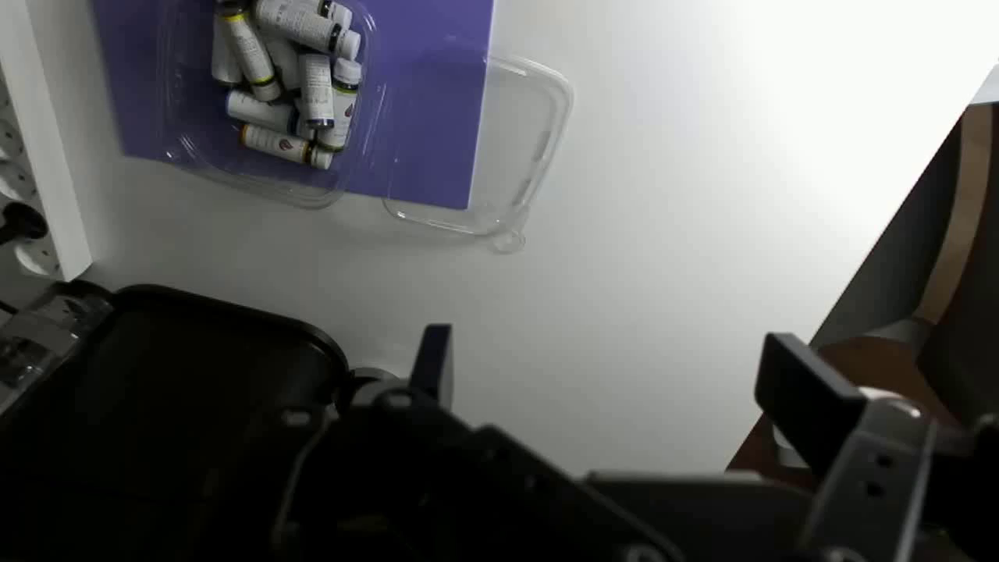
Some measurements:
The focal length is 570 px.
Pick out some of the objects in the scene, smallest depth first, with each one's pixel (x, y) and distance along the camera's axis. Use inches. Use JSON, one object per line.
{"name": "small white bottle", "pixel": [245, 42], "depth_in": 17.6}
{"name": "small white bottle", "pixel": [283, 55], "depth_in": 18.3}
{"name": "small white bottle", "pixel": [318, 103], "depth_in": 18.4}
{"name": "small white bottle", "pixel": [347, 75], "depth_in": 18.6}
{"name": "small white bottle", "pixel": [225, 68], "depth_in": 18.8}
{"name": "small white bottle", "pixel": [241, 106], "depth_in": 19.3}
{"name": "clear plastic container", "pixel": [527, 105], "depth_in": 19.9}
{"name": "small white bottle", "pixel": [293, 149], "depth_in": 20.1}
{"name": "purple sheet", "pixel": [414, 133], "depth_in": 20.5}
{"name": "white pegboard", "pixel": [37, 174], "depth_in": 20.8}
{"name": "clear plastic container", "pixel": [197, 134], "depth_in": 21.0}
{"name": "brown chair", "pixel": [873, 336], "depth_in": 37.2}

